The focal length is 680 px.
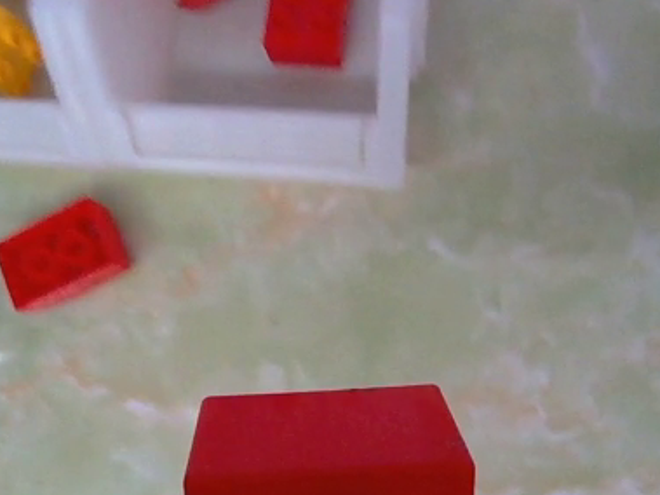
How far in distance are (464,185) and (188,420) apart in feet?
0.498

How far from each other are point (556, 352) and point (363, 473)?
0.216m

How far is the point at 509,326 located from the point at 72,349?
0.188 meters

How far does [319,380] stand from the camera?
0.278 metres

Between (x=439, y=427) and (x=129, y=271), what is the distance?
0.245m

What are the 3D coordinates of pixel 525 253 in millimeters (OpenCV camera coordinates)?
(78, 3, 275)

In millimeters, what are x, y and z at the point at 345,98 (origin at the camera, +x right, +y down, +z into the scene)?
(7, -63, 296)

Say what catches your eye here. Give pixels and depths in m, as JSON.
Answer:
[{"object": "loose red brick", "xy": [58, 250], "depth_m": 0.283}, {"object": "tray", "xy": [74, 124], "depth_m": 0.266}, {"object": "squarish red brick", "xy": [331, 490], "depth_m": 0.068}]

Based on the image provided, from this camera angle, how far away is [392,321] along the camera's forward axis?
0.278m

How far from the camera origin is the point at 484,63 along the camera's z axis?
0.292 m

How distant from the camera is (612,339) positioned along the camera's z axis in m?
0.264

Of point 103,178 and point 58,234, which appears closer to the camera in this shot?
point 58,234

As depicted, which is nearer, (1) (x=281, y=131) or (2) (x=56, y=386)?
(1) (x=281, y=131)

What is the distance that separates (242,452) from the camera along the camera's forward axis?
0.072 m

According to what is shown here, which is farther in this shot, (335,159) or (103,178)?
(103,178)

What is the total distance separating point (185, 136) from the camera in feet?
0.860

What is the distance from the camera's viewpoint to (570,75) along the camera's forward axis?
286mm

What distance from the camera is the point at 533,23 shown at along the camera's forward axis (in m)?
0.292
